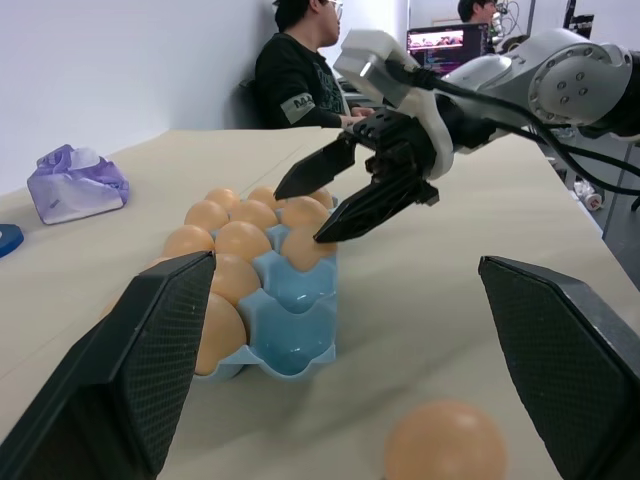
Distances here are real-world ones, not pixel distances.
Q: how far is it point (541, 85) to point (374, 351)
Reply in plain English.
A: ~8.5 in
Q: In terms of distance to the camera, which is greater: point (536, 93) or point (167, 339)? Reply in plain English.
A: Point (536, 93) is more distant.
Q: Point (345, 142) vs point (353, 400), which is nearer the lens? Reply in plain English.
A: Point (353, 400) is nearer the lens.
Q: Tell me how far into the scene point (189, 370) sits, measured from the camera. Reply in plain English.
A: Around 3.3 in.
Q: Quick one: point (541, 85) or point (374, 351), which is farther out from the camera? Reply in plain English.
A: The more distant is point (541, 85).
